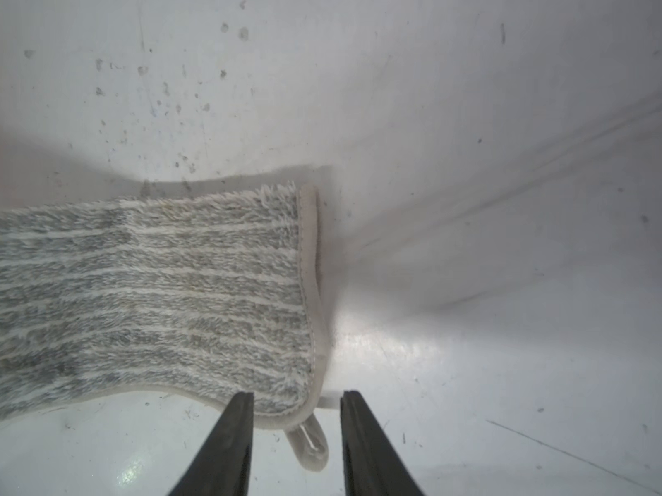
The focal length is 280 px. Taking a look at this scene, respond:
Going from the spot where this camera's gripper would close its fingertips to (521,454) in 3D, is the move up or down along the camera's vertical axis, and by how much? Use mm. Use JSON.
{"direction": "down", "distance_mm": 33}

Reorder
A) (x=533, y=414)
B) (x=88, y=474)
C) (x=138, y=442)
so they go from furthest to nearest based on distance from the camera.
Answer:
(x=88, y=474) → (x=138, y=442) → (x=533, y=414)

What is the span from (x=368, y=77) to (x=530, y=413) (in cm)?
14.8

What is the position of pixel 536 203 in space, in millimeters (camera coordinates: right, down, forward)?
(76, -16, 115)

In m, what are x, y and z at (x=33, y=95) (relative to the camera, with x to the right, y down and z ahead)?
(-0.184, -0.088, 0.150)

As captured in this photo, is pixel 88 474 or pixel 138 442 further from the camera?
pixel 88 474

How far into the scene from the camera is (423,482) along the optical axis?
0.14 metres

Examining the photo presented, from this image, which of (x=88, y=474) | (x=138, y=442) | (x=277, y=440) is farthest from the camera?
(x=88, y=474)

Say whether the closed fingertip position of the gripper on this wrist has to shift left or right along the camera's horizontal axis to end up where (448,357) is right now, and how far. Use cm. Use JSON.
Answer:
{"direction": "right", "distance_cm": 6.3}

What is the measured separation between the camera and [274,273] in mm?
133

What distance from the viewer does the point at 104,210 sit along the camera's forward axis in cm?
13.5

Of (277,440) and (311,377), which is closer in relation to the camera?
(311,377)

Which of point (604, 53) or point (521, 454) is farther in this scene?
point (521, 454)

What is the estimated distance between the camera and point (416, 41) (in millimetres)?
112

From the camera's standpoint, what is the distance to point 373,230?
0.418 feet

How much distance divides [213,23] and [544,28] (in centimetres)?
13.2

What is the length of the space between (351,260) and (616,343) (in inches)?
4.02

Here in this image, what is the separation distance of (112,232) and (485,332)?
0.19 metres

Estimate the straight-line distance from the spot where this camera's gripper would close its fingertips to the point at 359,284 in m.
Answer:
0.06

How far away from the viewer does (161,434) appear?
175mm

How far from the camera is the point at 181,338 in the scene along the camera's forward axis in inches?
5.67

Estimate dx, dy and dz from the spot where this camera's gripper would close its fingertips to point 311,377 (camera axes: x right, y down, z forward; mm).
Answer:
(1, 9, 43)

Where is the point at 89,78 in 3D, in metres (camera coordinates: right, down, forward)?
(-0.137, -0.089, 0.141)

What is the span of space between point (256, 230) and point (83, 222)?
3.80 inches

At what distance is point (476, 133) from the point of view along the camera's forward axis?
11.4 cm

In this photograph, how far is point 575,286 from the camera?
0.12 metres

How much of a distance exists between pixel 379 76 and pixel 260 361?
0.438 feet
